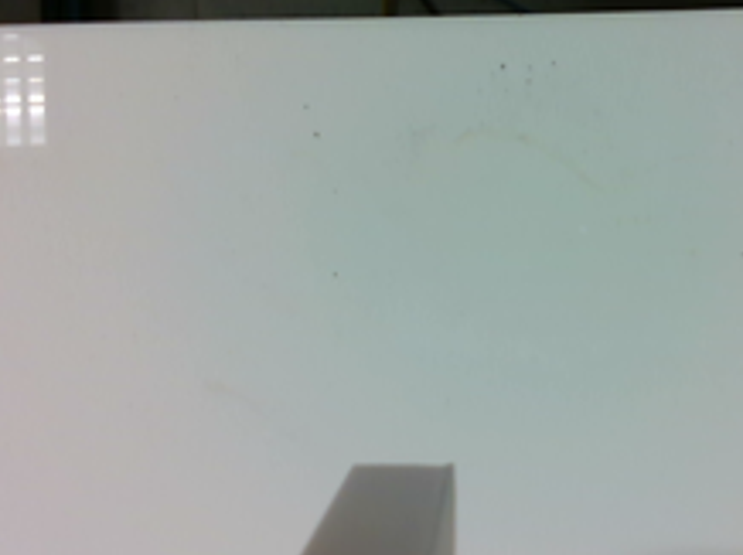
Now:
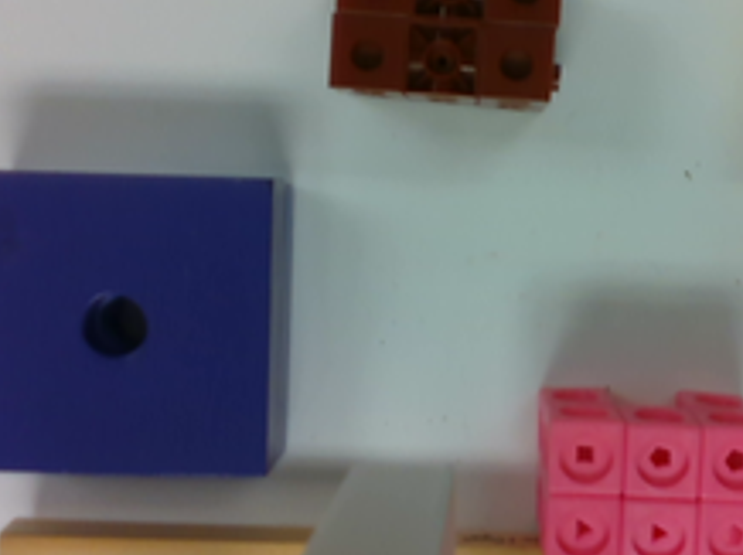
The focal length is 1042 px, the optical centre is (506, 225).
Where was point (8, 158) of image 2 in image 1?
out of view
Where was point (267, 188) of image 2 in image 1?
out of view
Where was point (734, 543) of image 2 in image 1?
out of view
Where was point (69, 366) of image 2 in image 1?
out of view
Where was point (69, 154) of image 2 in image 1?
out of view
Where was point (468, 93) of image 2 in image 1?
out of view
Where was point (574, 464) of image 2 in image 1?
out of view
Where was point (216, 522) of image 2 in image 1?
out of view
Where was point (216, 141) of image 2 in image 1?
out of view
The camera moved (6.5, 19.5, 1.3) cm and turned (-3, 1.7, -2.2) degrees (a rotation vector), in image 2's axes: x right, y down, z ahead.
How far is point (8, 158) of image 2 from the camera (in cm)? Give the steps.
Same point in image 1: out of view, so can't triangulate
Depth ~ 30.0 cm
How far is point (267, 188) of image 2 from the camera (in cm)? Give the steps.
Same point in image 1: out of view, so can't triangulate
Depth ~ 27.3 cm
